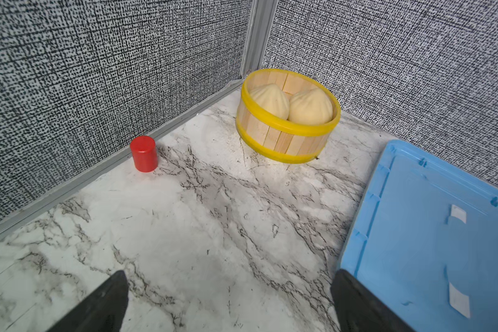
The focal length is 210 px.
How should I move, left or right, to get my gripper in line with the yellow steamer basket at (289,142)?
right
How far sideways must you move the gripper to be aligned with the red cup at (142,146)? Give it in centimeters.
10.4 centimeters to the left
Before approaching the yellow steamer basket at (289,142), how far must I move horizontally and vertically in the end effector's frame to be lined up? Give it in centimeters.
9.1 centimeters to the right / 2.3 centimeters down
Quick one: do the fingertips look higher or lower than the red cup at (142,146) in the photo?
lower
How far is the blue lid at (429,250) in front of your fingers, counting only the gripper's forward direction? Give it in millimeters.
122 millimeters
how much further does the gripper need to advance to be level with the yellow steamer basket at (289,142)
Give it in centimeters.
22.1 centimeters
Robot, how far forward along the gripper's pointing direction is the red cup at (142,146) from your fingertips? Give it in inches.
7.0 inches
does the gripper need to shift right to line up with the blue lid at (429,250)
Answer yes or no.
yes
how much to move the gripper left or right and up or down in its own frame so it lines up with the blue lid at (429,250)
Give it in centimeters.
25.3 centimeters to the right / 12.0 centimeters down
